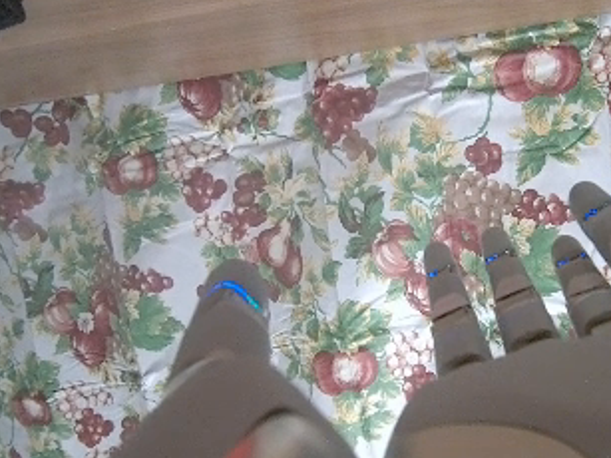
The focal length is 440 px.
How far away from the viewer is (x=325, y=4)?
0.436 metres

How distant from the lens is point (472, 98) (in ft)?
1.647

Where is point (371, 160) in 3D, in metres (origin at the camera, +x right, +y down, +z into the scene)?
(0.085, -0.079, 0.556)

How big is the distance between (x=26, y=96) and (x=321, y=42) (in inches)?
17.58

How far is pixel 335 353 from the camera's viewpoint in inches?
23.11

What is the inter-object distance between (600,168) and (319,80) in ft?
1.186

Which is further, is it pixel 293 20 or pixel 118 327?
pixel 118 327

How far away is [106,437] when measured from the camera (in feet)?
2.684

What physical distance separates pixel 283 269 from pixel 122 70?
0.297 meters

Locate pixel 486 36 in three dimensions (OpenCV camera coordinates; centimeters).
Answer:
(21.0, -20.7, 48.9)

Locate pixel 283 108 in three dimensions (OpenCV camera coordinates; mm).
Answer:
(-22, -148, 632)

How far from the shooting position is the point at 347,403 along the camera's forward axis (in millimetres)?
588

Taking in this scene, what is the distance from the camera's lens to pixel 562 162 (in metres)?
0.460

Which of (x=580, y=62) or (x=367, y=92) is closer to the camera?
(x=580, y=62)

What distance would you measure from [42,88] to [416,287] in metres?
0.554

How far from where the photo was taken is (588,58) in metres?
0.442

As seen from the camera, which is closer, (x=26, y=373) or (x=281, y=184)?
(x=281, y=184)

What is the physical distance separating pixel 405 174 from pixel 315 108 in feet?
0.482

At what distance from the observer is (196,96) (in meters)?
0.690

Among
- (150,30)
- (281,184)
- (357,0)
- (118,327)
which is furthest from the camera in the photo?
(118,327)

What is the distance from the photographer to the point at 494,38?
0.485 metres

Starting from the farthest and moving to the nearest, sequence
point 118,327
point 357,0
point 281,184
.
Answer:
point 118,327 > point 281,184 > point 357,0

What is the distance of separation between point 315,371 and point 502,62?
0.437m
